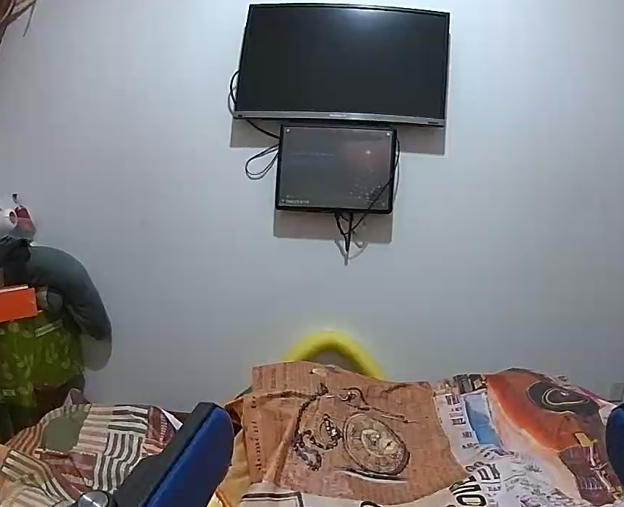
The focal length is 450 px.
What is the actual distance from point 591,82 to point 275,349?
1.618m

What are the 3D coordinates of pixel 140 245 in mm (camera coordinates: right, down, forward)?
(-665, -39, 1650)

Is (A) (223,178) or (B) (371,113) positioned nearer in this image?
(B) (371,113)

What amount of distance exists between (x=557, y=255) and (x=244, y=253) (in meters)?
1.165

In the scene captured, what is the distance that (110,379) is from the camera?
170.9cm

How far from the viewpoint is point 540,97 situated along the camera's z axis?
1470mm

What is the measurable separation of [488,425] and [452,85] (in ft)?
3.922

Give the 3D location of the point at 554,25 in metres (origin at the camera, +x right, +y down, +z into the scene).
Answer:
(0.905, -0.941, 1.436)

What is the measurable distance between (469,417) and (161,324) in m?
1.222

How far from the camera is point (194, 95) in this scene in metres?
1.592

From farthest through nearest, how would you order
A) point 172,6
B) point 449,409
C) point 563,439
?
point 172,6 → point 449,409 → point 563,439

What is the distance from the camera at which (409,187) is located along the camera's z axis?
5.065 ft

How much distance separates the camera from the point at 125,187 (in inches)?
64.58

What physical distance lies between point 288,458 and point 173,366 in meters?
1.133

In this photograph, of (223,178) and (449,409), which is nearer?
(449,409)

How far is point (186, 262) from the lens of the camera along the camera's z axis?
163.9 centimetres

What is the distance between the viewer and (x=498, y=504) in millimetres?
489

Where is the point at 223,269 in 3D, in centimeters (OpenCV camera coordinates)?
(-32.5, 5.4, 162.9)

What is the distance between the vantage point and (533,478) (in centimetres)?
54.6

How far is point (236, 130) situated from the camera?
1.588 m

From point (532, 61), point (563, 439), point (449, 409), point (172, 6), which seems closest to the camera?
point (563, 439)

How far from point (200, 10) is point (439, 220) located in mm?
1251
